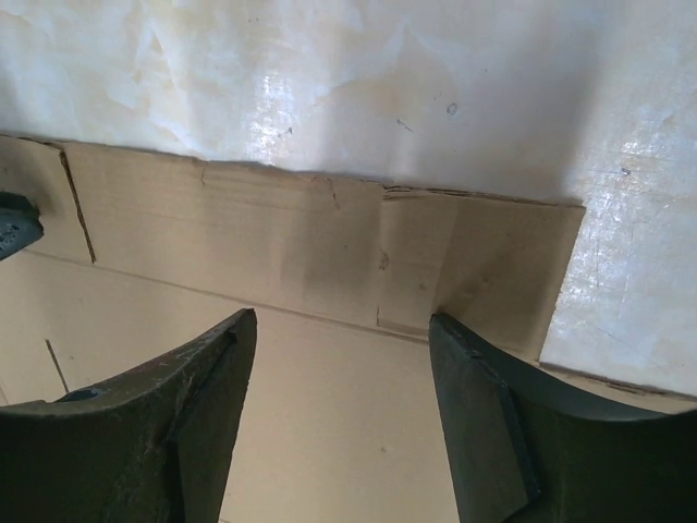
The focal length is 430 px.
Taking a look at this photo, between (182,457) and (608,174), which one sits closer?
(182,457)

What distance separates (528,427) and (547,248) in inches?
2.91

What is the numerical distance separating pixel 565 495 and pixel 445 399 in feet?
0.204

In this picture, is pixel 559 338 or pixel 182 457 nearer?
pixel 182 457

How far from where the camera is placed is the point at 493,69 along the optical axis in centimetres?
11.3

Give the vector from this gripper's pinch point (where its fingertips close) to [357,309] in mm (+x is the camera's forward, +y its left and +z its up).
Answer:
(15, -7, 3)

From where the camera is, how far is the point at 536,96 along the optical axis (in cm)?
11.2

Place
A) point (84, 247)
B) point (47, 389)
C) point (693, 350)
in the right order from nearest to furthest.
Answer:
point (693, 350)
point (84, 247)
point (47, 389)

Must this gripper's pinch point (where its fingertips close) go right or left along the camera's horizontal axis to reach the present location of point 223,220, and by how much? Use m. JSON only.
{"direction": "left", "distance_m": 0.045}

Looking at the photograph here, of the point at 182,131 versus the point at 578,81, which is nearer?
the point at 578,81

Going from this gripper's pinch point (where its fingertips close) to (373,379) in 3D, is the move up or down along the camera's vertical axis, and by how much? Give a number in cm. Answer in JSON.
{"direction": "down", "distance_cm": 2.8}

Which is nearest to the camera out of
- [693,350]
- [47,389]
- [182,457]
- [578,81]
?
[182,457]

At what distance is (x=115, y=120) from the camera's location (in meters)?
0.161

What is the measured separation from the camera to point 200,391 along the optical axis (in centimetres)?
9.3

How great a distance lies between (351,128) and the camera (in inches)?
5.23

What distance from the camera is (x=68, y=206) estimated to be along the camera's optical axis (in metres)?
0.191

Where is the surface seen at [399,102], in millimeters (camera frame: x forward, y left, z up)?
(125, -15, 47)

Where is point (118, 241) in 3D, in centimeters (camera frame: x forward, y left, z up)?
(19.1, 10.4, 1.1)

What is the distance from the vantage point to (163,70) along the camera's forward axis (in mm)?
145

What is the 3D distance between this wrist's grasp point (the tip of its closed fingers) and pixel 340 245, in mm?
27

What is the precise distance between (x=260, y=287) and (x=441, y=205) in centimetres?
8.1

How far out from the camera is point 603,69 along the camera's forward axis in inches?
4.13

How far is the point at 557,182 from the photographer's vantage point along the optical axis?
0.395 feet

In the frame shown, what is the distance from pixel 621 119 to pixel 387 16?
67 millimetres

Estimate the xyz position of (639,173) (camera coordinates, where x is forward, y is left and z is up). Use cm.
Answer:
(11.2, -7.8, 2.4)

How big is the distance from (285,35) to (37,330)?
23.0 centimetres

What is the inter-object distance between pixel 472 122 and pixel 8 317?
0.282 meters
